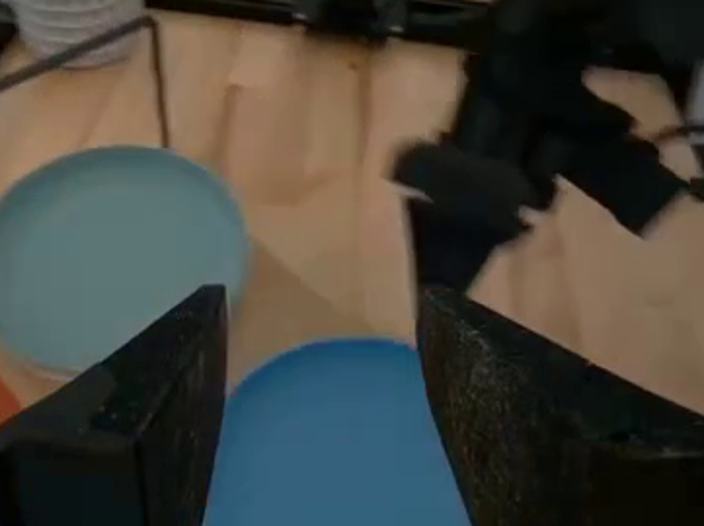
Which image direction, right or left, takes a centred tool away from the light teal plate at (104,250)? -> right
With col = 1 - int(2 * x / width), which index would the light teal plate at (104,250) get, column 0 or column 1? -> column 1
